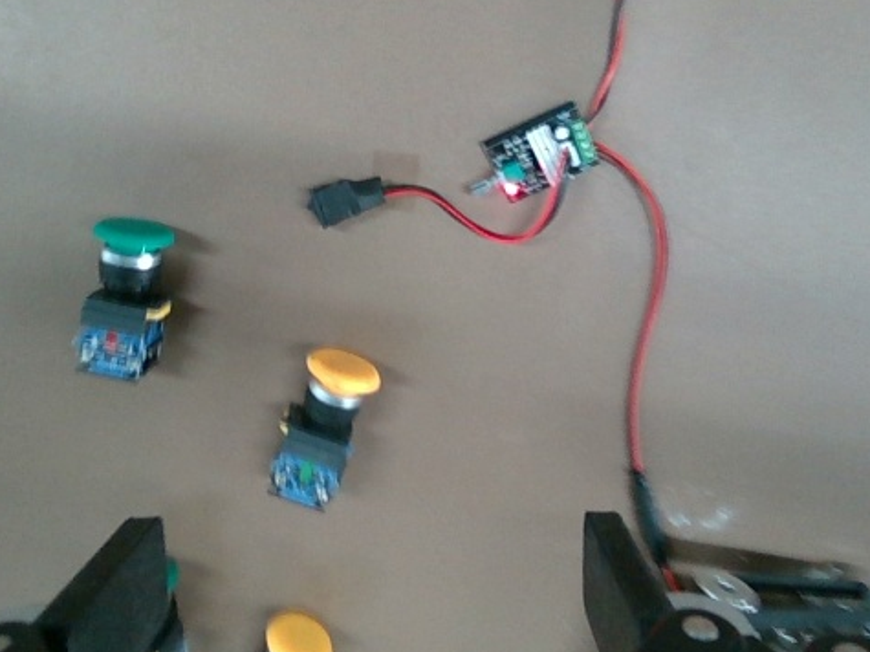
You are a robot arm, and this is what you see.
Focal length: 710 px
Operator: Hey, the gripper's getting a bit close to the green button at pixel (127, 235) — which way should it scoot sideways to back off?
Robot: Right.
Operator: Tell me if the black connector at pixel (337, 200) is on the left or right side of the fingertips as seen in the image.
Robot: Left.
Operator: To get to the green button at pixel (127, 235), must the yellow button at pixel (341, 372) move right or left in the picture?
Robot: Left.
